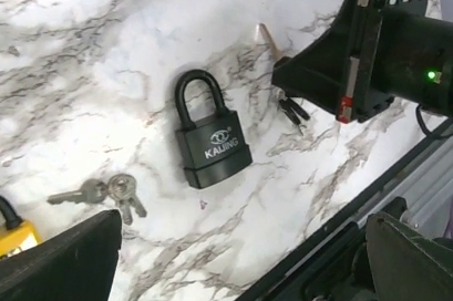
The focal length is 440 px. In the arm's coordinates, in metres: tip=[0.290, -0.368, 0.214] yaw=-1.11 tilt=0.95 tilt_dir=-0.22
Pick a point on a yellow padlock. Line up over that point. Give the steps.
Yellow padlock: at (18, 235)
Where the gripper would land: (65, 154)
Gap right in the image ~ -0.038 m
Gap up in the image ~ -0.043 m
Image right, in the arm's axes = (cos(yaw), sin(yaw)) = (cos(-1.11), sin(-1.11)) = (0.445, -0.896)
Image up, in the arm's axes = (-sin(yaw), cos(yaw)) = (0.896, 0.445)
Move = gap right * image right + gap up * image up = -0.038 * (0.445, -0.896) + (-0.043) * (0.896, 0.445) = (-0.055, 0.015) m
Goal = tip + move = (0.290, -0.368) + (-0.055, 0.015) = (0.235, -0.353) m
Length of the move = sqrt((-0.055)**2 + 0.015**2) = 0.057 m
Lined up already (within 0.02 m)? 0.057 >= 0.02, so no
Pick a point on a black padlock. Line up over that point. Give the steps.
Black padlock: at (215, 149)
Where the gripper would land: (65, 154)
Gap right in the image ~ 0.104 m
Gap up in the image ~ -0.005 m
Image right, in the arm's axes = (cos(yaw), sin(yaw)) = (cos(-1.11), sin(-1.11)) = (0.445, -0.896)
Image up, in the arm's axes = (-sin(yaw), cos(yaw)) = (0.896, 0.445)
Move = gap right * image right + gap up * image up = 0.104 * (0.445, -0.896) + (-0.005) * (0.896, 0.445) = (0.042, -0.095) m
Goal = tip + move = (0.290, -0.368) + (0.042, -0.095) = (0.332, -0.463) m
Length of the move = sqrt(0.042**2 + (-0.095)**2) = 0.104 m
Lined up already (within 0.02 m)? 0.104 >= 0.02, so no
